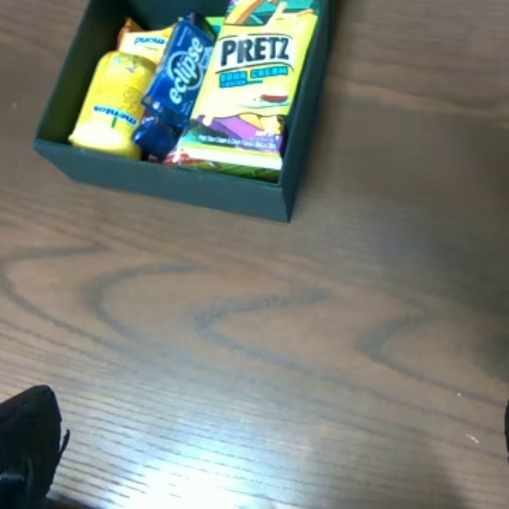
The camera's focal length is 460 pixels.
1. Which way is the box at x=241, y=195 from the fingertips, left or right, and how far?
(A) right by 29 millimetres (B) left by 29 millimetres
B
2. What distance is the box from the camera at?
(A) 711 millimetres (B) 354 millimetres
B
